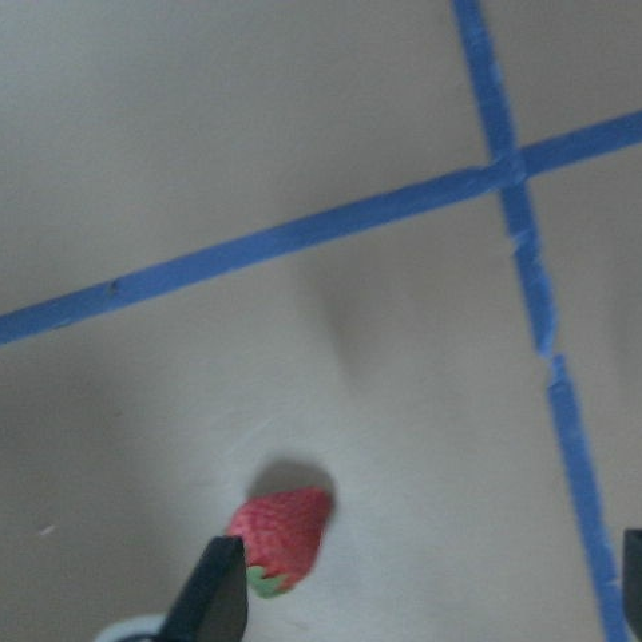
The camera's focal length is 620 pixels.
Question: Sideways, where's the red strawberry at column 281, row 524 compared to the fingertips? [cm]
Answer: 4.4 to the left

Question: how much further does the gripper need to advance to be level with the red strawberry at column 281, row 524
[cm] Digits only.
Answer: 3.3

